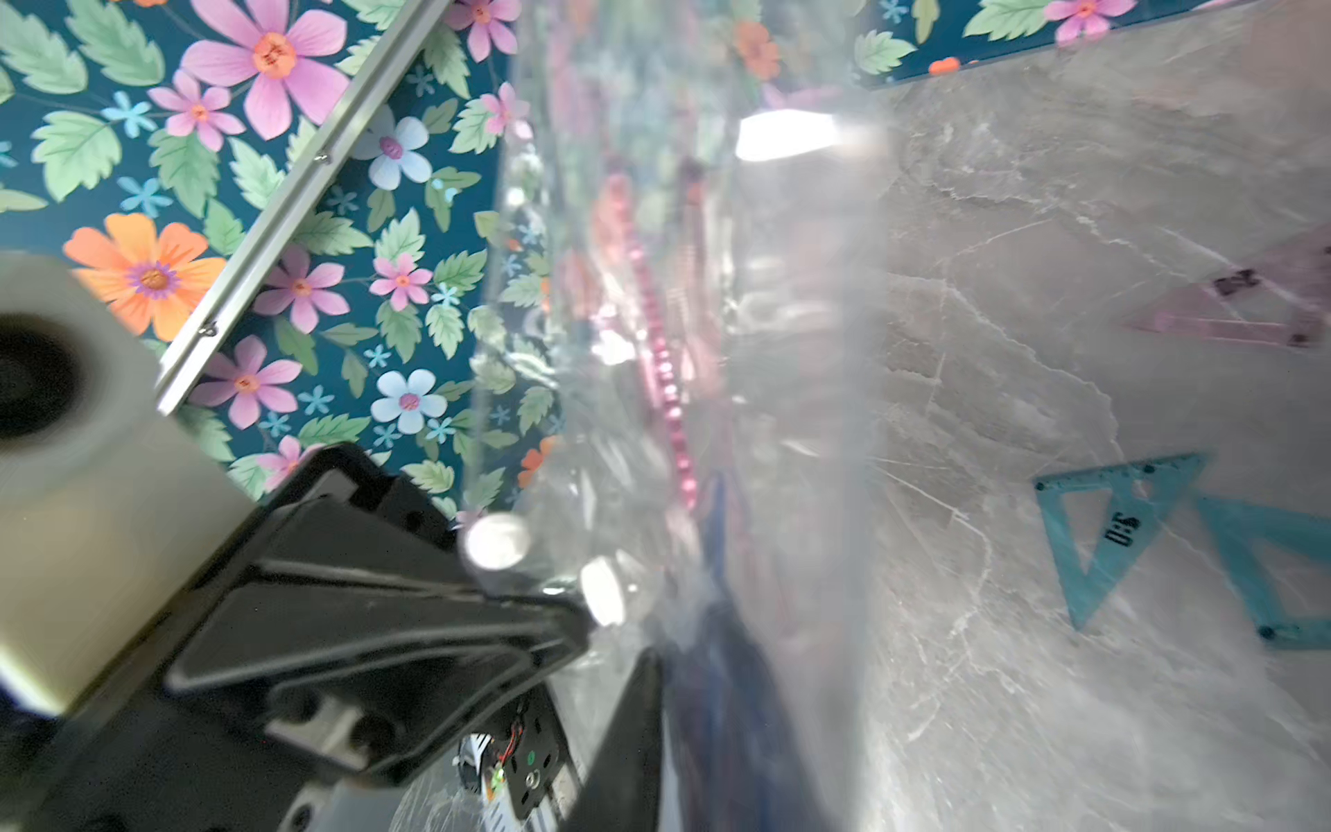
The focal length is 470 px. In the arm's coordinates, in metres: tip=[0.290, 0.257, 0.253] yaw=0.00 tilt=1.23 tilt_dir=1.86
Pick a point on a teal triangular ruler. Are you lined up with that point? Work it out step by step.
Teal triangular ruler: at (1134, 515)
Where the gripper would land if it went straight down: (984, 751)
Offset right in the image: about 0.106 m
Offset up in the image: about 0.092 m
Image right, in the arm's axes = (cos(yaw), sin(yaw)) = (cos(0.00), sin(0.00)) = (1.000, 0.000)
Image up, in the arm's axes = (-sin(yaw), cos(yaw)) = (0.000, 1.000)
Move = offset right * image right + offset up * image up = 0.106 * (1.000, 0.000) + 0.092 * (0.000, 1.000) = (0.106, 0.092) m
Target = tip + move = (0.290, 0.257) + (0.106, 0.092) = (0.396, 0.349) m
Distance to move = sqrt(0.106^2 + 0.092^2) = 0.140 m
Lined up (within 0.02 m)? 0.140 >= 0.02, so no
